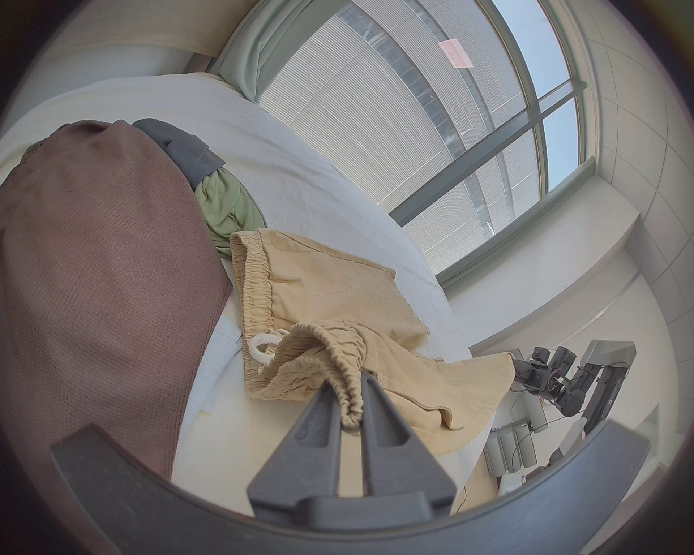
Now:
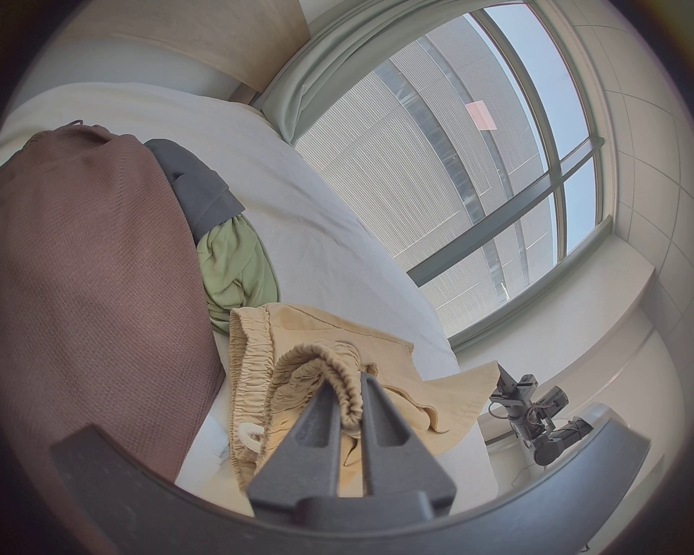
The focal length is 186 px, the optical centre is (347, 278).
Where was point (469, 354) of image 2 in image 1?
[458, 289]
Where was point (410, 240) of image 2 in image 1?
[388, 182]
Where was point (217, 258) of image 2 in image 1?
[212, 200]
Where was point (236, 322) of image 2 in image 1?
[235, 241]
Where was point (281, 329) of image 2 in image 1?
[271, 247]
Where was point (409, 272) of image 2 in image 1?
[391, 213]
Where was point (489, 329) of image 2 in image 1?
[474, 264]
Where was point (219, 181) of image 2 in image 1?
[200, 143]
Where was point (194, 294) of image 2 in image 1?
[200, 226]
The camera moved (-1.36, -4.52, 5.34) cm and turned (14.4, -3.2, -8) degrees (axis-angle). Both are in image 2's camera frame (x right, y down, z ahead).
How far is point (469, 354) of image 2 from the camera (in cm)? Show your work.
Same point in image 1: (458, 289)
Lens distortion: too large to triangulate
Depth by eye ≈ 159.8 cm
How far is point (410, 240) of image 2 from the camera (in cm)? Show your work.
Same point in image 1: (388, 182)
Lens distortion: too large to triangulate
Depth by eye ≈ 127.3 cm
